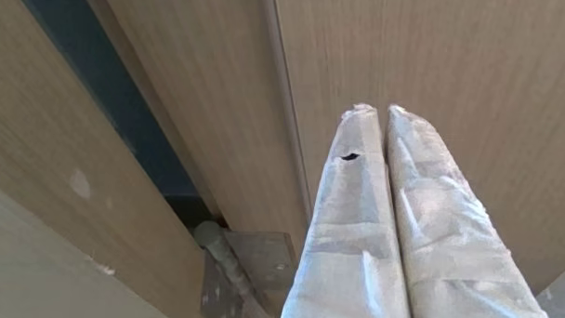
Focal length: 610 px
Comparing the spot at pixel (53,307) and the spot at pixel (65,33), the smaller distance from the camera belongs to the spot at pixel (65,33).
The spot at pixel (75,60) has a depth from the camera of 9.8 inches.
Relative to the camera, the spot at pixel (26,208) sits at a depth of 8.5 inches.
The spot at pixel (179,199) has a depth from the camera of 14.8 inches.
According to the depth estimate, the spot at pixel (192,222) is 15.9 inches from the camera.
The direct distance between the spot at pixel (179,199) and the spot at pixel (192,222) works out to 1.4 inches.
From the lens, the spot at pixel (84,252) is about 10.3 inches away.
